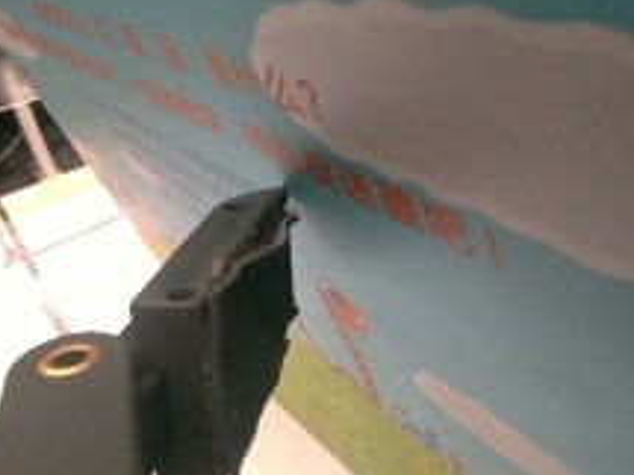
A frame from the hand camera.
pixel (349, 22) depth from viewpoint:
6.3 centimeters
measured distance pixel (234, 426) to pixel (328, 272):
4.4 centimeters
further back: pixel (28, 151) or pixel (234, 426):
pixel (28, 151)
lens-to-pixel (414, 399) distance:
13.8 centimeters
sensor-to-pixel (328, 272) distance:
12.4 centimeters
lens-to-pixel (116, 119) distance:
19.8 centimeters
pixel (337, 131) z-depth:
7.9 centimeters
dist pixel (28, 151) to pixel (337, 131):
203.4 centimeters
